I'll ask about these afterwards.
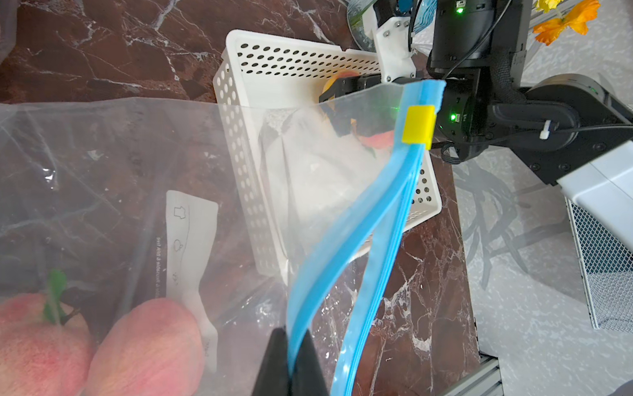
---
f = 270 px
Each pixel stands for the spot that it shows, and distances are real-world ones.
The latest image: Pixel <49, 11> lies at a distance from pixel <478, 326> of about 38.1 inches.
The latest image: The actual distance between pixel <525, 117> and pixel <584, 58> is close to 24.3 inches.
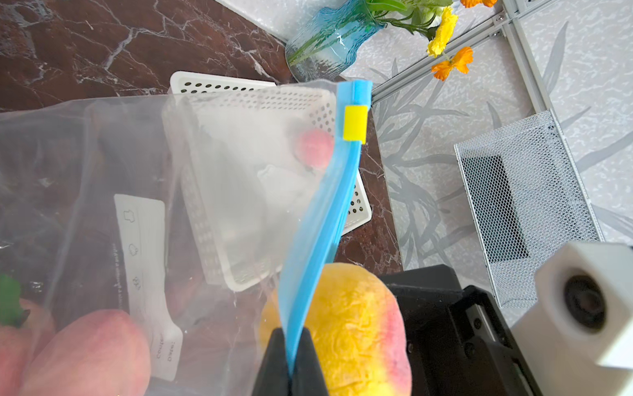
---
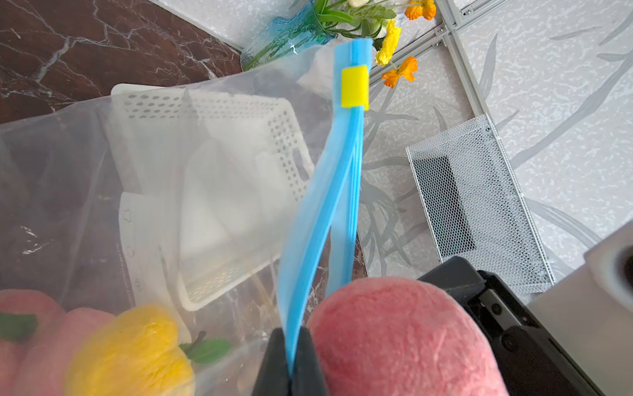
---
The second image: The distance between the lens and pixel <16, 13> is 10.5 inches.
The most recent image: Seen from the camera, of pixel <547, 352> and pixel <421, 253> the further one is pixel <421, 253>.
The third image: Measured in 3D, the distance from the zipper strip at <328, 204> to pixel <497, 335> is 5.4 inches.
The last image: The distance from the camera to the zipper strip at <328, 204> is 3.6 inches.
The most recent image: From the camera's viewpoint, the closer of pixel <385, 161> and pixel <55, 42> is pixel <55, 42>.
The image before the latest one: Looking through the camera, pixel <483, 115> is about 29.8 inches away.
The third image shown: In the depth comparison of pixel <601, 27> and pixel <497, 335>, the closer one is pixel <497, 335>.
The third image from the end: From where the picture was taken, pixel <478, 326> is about 29.8 inches away.
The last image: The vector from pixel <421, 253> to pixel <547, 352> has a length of 27.0 inches.
